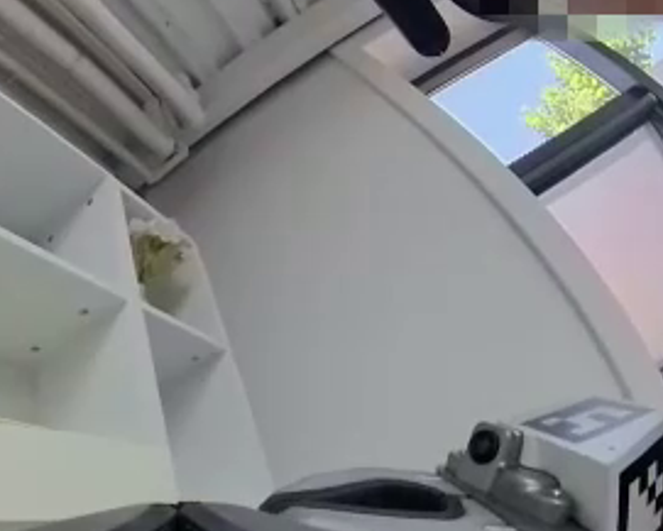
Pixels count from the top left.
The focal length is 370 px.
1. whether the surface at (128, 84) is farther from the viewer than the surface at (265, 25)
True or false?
False
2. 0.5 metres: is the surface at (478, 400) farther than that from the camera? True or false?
True
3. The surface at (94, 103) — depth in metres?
I'd estimate 1.08 metres.
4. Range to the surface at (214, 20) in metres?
About 1.47 metres from the camera.
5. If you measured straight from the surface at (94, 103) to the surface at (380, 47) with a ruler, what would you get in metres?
Close to 1.21 metres.
